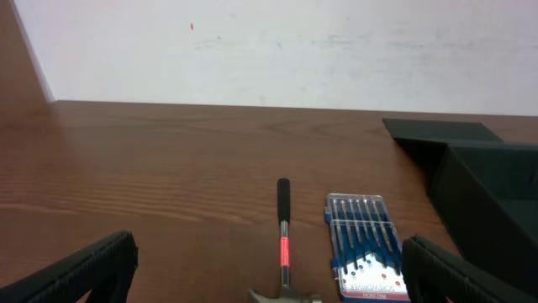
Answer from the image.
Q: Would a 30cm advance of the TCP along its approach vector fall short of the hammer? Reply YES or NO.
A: NO.
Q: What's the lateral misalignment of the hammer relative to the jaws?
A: Right by 1.6cm.
